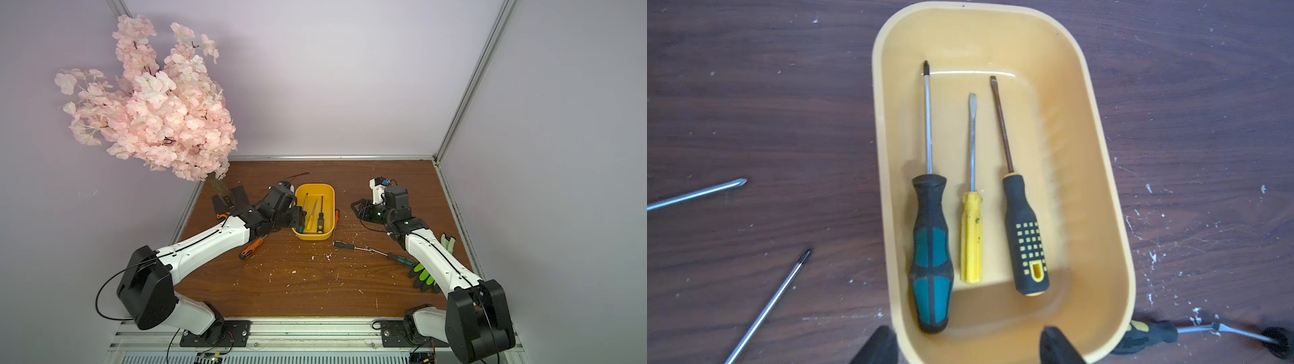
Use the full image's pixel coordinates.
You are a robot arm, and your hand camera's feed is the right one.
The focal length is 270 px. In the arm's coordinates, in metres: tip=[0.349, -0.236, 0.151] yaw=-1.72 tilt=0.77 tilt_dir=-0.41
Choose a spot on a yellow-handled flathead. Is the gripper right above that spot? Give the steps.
Yellow-handled flathead: pixel (972, 237)
Where the gripper would land: (929, 293)
Offset right in the image ≈ 0.036 m
Offset up in the image ≈ 0.037 m
Image right, in the arm's axes = (cos(yaw), sin(yaw)) = (cos(-1.72), sin(-1.72)) = (-0.149, -0.989)
Image up, in the arm's axes = (-sin(yaw), cos(yaw)) = (0.989, -0.149)
Move = offset right * image right + offset up * image up = 0.036 * (-0.149, -0.989) + 0.037 * (0.989, -0.149) = (0.031, -0.041) m
New position = tip + move = (0.349, -0.236) + (0.031, -0.041) = (0.380, -0.277) m
Length of the move = sqrt(0.031^2 + (-0.041)^2) = 0.051 m
Lined up (within 0.02 m)? 0.051 >= 0.02, so no
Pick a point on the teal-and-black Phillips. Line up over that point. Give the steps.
Teal-and-black Phillips: pixel (932, 250)
Where the gripper would land: (929, 293)
Offset right in the image ≈ 0.002 m
Offset up in the image ≈ 0.027 m
Image right, in the arm's axes = (cos(yaw), sin(yaw)) = (cos(-1.72), sin(-1.72)) = (-0.149, -0.989)
Image up, in the arm's axes = (-sin(yaw), cos(yaw)) = (0.989, -0.149)
Move = offset right * image right + offset up * image up = 0.002 * (-0.149, -0.989) + 0.027 * (0.989, -0.149) = (0.026, -0.006) m
New position = tip + move = (0.349, -0.236) + (0.026, -0.006) = (0.375, -0.242) m
Length of the move = sqrt(0.026^2 + (-0.006)^2) = 0.027 m
Lined up before moving (within 0.02 m)? 0.027 >= 0.02, so no
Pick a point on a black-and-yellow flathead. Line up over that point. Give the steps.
Black-and-yellow flathead: pixel (1025, 237)
Where the gripper would land: (929, 293)
Offset right in the image ≈ 0.076 m
Offset up in the image ≈ 0.036 m
Image right, in the arm's axes = (cos(yaw), sin(yaw)) = (cos(-1.72), sin(-1.72)) = (-0.149, -0.989)
Image up, in the arm's axes = (-sin(yaw), cos(yaw)) = (0.989, -0.149)
Move = offset right * image right + offset up * image up = 0.076 * (-0.149, -0.989) + 0.036 * (0.989, -0.149) = (0.024, -0.081) m
New position = tip + move = (0.349, -0.236) + (0.024, -0.081) = (0.373, -0.317) m
Length of the move = sqrt(0.024^2 + (-0.081)^2) = 0.084 m
Lined up before moving (within 0.02 m)? 0.084 >= 0.02, so no
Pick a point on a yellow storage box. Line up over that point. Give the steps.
Yellow storage box: pixel (1076, 149)
Where the gripper would land: (929, 293)
Offset right in the image ≈ 0.118 m
Offset up in the image ≈ 0.103 m
Image right, in the arm's axes = (cos(yaw), sin(yaw)) = (cos(-1.72), sin(-1.72)) = (-0.149, -0.989)
Image up, in the arm's axes = (-sin(yaw), cos(yaw)) = (0.989, -0.149)
Move = offset right * image right + offset up * image up = 0.118 * (-0.149, -0.989) + 0.103 * (0.989, -0.149) = (0.084, -0.132) m
New position = tip + move = (0.349, -0.236) + (0.084, -0.132) = (0.433, -0.368) m
Length of the move = sqrt(0.084^2 + (-0.132)^2) = 0.156 m
Lined up before moving (within 0.02 m)? 0.156 >= 0.02, so no
